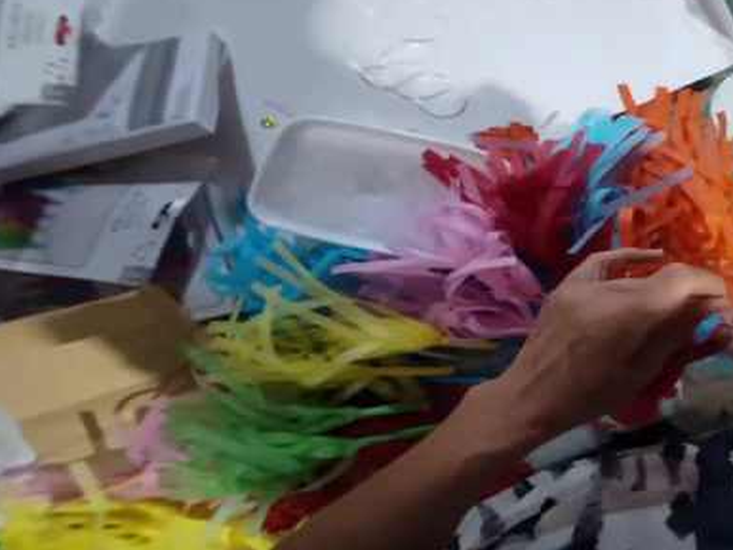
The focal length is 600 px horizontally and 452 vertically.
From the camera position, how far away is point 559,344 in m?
0.29

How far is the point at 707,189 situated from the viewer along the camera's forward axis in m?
0.43

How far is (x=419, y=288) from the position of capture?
1.647ft

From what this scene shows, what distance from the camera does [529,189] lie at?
0.46 meters

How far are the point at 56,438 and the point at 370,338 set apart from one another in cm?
33.7

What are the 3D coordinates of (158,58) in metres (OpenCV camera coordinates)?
(-0.166, -0.245, 0.594)

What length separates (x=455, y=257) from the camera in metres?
0.47

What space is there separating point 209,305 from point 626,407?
39.5cm

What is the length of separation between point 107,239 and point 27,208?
8.6 centimetres

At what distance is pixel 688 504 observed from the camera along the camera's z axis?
1.154 feet

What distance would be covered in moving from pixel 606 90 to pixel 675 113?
0.07 metres

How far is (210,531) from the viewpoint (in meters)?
0.57

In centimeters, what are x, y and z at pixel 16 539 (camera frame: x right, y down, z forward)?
(-26.8, 29.0, 67.7)

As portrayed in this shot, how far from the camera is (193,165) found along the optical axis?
581 mm

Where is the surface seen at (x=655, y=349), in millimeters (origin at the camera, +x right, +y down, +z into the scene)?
(136, 51, 273)

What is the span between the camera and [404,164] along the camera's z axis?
1.754 ft
